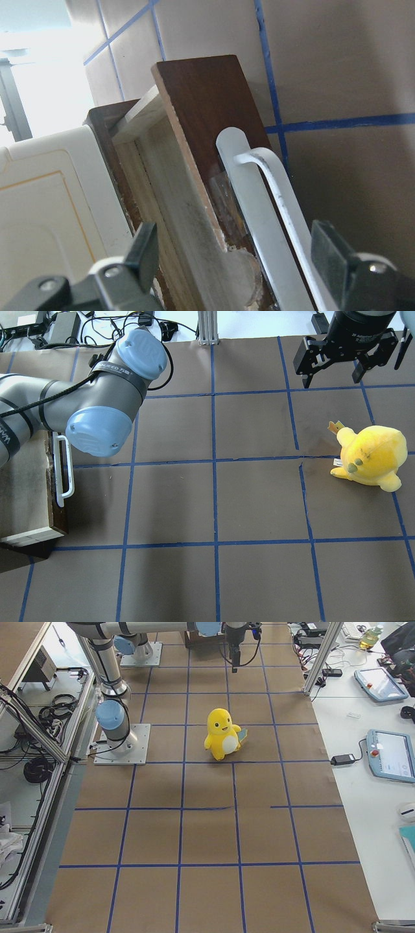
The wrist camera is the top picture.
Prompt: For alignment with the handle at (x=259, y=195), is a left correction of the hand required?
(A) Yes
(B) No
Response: B

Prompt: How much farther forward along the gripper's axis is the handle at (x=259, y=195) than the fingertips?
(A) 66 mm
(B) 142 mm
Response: A

